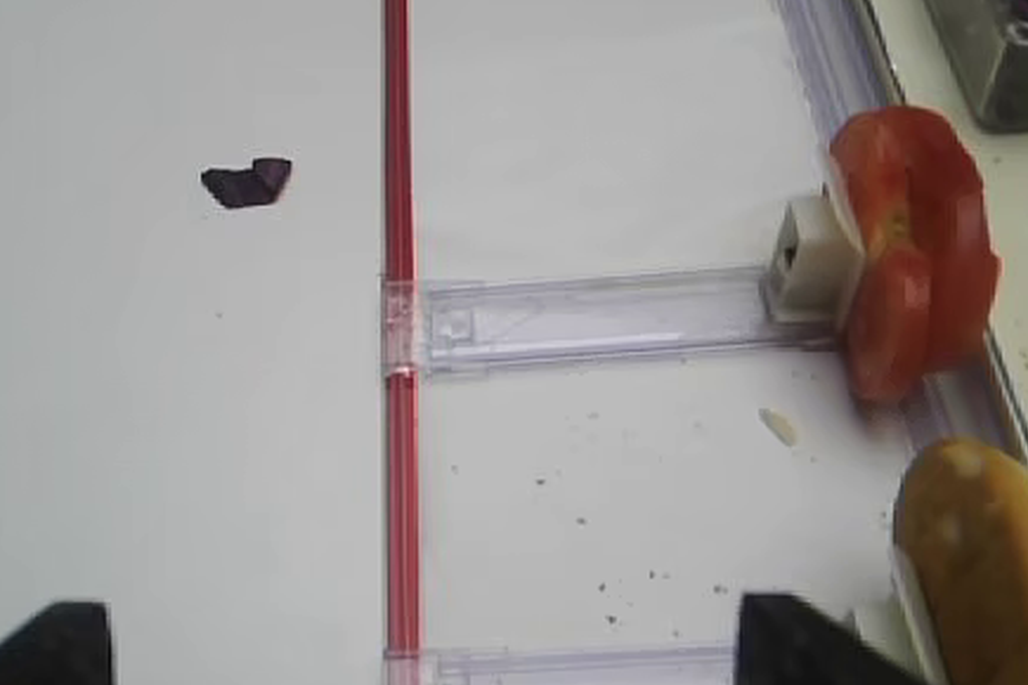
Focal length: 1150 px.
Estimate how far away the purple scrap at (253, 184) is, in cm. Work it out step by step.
Physical span ≈ 3.2 cm
Edges: (208, 193), (290, 177)
Span in the image = √((290 - 208)² + (193 - 177)²) = 84 px
Depth = focal length × physical span / span in the image = 1150 × 3.2 / 84 = 43.8 cm
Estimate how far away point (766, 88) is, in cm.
45.5
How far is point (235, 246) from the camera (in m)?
0.437
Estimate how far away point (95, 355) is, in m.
0.414
